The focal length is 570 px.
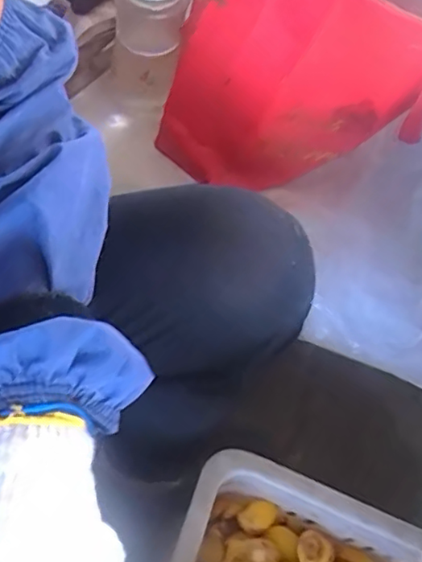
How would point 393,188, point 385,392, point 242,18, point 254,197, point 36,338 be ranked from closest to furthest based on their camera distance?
point 36,338
point 254,197
point 242,18
point 393,188
point 385,392

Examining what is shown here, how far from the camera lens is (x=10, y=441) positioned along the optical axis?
21.9cm

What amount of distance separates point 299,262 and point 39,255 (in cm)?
16.0

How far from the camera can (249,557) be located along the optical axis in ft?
1.673

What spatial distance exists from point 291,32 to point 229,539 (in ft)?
1.409

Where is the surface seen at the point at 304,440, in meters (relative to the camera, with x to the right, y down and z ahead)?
(0.116, 0.200, 0.768)

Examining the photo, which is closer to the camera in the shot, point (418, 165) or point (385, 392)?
point (418, 165)

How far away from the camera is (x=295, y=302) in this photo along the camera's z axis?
358 millimetres

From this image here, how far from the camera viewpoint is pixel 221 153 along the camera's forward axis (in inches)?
22.75

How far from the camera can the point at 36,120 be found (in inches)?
11.00

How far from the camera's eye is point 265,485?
48.7 cm

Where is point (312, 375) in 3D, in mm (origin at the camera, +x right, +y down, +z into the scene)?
(131, 122, 786)

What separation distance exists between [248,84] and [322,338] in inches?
10.75

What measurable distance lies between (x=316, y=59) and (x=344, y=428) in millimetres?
483

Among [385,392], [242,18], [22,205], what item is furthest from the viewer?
[385,392]

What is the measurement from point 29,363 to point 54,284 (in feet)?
0.150

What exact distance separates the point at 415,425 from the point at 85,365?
24.68 inches

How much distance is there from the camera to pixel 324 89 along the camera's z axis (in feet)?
1.634

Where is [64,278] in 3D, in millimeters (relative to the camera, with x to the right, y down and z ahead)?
(-68, -1, 263)

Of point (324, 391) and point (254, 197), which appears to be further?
point (324, 391)

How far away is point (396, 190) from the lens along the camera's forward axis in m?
0.620

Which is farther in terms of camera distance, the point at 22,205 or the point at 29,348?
the point at 22,205

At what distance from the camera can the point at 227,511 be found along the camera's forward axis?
532 mm
